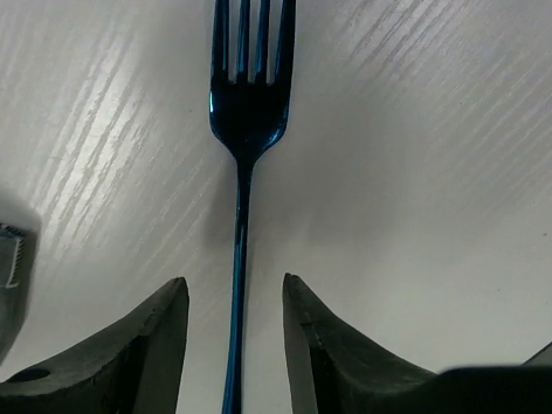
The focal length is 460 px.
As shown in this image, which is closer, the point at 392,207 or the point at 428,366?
the point at 392,207

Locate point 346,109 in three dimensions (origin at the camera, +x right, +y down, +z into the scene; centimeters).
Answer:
(2.2, -3.0, 14.6)

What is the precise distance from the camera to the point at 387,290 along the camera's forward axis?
6.96 inches

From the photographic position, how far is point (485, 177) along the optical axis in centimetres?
15.8

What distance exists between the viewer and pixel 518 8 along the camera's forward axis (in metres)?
0.14

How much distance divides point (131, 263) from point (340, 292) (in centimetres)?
7.9

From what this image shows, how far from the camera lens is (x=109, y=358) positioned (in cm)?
8.0

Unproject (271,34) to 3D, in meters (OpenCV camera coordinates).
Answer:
(-0.001, -0.049, 0.133)

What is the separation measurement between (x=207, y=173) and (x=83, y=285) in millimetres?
66

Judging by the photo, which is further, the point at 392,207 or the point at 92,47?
the point at 392,207

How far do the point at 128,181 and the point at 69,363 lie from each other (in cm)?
8.3

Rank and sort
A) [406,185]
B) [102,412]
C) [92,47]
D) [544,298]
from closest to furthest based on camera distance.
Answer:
1. [102,412]
2. [92,47]
3. [406,185]
4. [544,298]

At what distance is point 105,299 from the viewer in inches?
6.79

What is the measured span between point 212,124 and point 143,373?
0.264ft

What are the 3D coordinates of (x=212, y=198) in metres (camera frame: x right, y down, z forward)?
(-0.022, -0.003, 0.156)

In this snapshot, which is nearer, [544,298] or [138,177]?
[138,177]

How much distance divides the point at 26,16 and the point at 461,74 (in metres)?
0.13

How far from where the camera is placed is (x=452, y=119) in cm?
14.9

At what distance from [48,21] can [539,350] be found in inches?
8.51

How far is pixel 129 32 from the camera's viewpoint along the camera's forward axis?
132mm

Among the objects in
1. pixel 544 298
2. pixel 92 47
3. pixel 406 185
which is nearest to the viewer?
pixel 92 47

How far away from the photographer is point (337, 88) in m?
0.14

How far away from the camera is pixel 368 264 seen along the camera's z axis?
0.17 m
